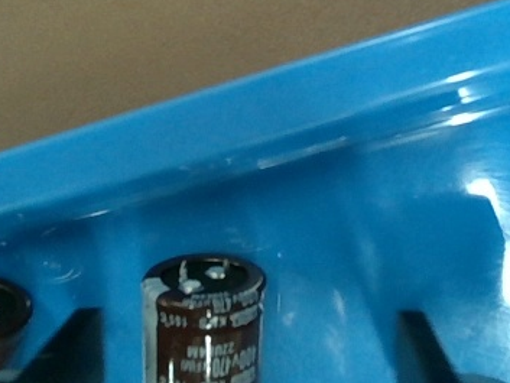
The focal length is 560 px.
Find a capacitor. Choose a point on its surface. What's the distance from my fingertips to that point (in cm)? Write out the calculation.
Where the fingertips would meet: pixel (249, 346), depth ≈ 16.4 cm
Capacitor: pixel (201, 298), depth ≈ 12.5 cm
Ahead = object depth - fingertip depth = 12.5 - 16.4 = -3.9 cm
Right of the fingertips ≈ -0.8 cm
Down from the fingertips ≈ -2.6 cm
Straight-line distance = sqrt(ahead^2 + right^2 + down^2) = sqrt((-3.9)^2 + (-0.8)^2 + (-2.6)^2) = 4.8 cm
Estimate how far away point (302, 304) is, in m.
0.15
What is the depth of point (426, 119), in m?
0.14
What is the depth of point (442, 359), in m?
0.13
